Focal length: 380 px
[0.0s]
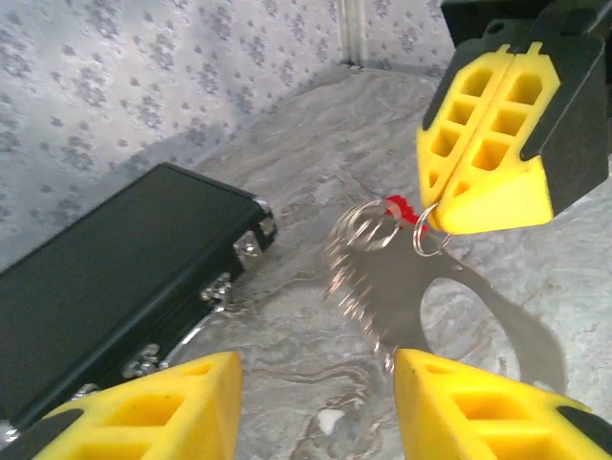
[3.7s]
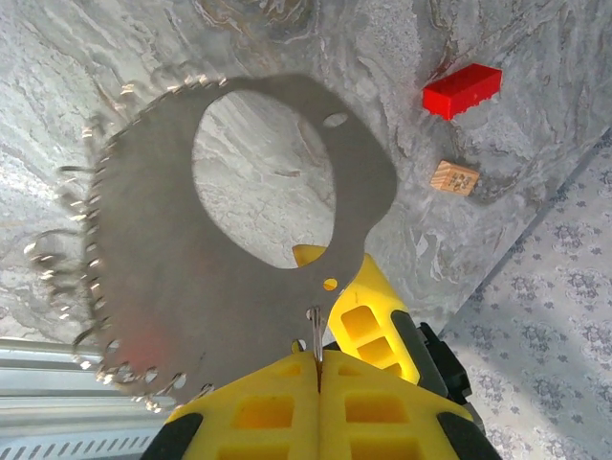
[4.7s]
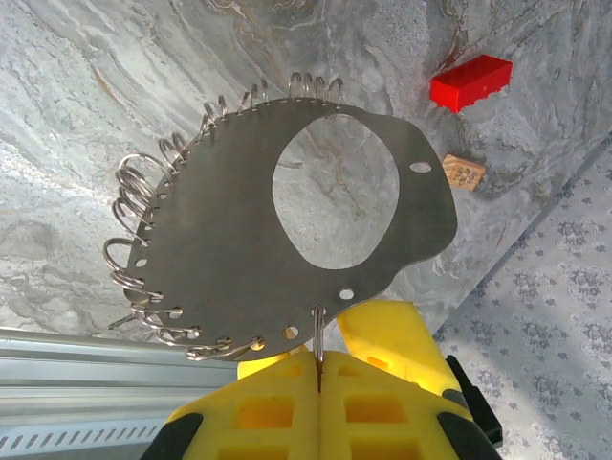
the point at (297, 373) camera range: 79 millimeters
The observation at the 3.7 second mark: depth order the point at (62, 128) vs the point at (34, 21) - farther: the point at (62, 128)
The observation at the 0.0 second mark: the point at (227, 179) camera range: 570 millimeters
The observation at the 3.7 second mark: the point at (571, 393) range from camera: 568 millimeters
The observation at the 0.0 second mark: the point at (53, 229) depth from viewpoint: 503 millimeters
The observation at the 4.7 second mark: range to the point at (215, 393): 70 millimeters
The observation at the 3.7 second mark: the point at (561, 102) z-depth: 462 millimeters
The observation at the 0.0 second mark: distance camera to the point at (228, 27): 603 millimeters
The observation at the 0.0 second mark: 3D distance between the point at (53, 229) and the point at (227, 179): 243 millimeters
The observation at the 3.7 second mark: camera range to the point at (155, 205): 243 millimeters
